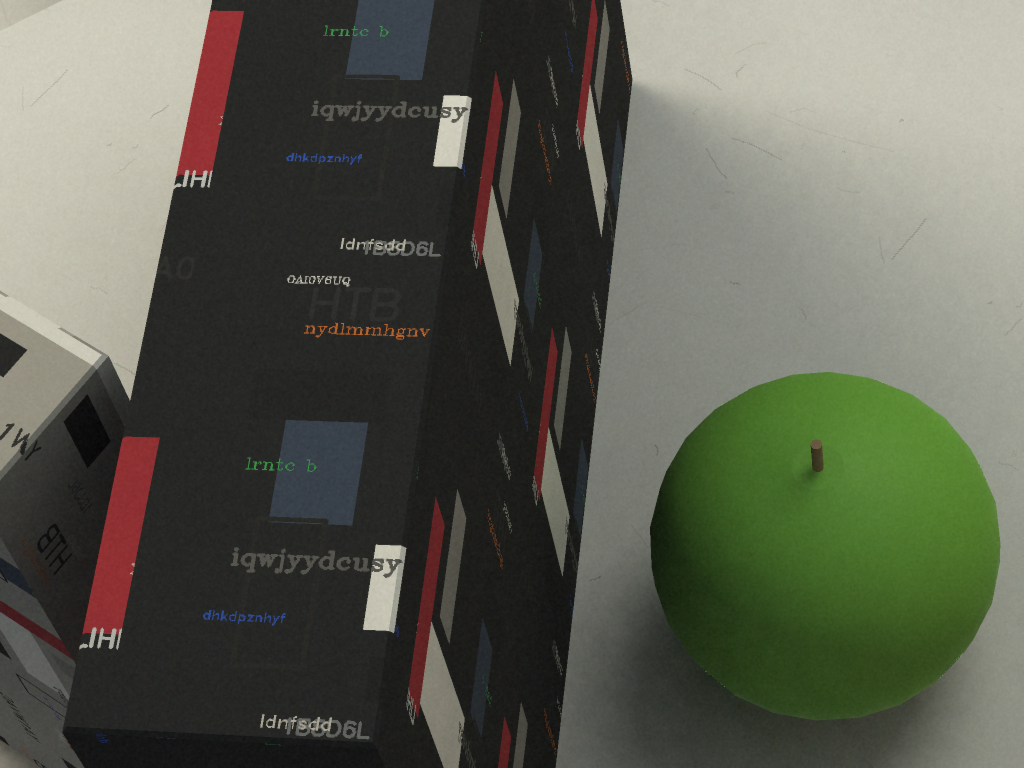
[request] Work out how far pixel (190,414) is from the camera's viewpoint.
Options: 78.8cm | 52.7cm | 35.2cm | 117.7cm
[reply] 52.7cm
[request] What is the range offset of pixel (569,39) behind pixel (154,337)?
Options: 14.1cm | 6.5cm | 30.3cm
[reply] 14.1cm
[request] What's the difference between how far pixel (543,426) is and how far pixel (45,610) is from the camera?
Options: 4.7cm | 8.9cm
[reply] 8.9cm
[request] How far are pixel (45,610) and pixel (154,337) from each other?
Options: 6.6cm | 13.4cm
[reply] 6.6cm
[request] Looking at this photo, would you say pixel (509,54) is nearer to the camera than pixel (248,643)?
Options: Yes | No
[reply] No
